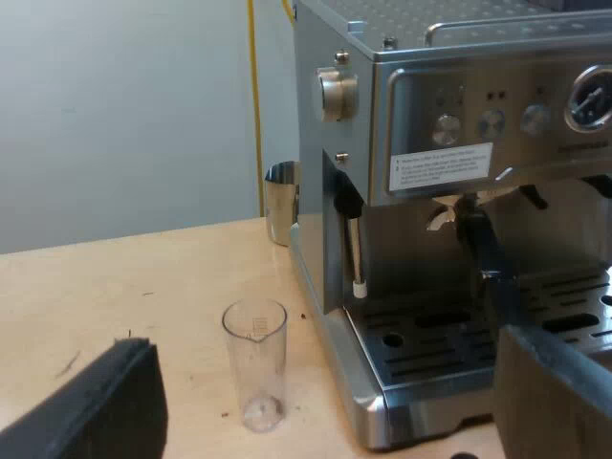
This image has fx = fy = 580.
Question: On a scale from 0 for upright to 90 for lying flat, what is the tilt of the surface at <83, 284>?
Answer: 90°

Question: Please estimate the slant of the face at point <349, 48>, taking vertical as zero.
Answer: 1°

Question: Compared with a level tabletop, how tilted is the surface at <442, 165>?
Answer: 89°

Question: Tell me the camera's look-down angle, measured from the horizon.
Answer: 32°

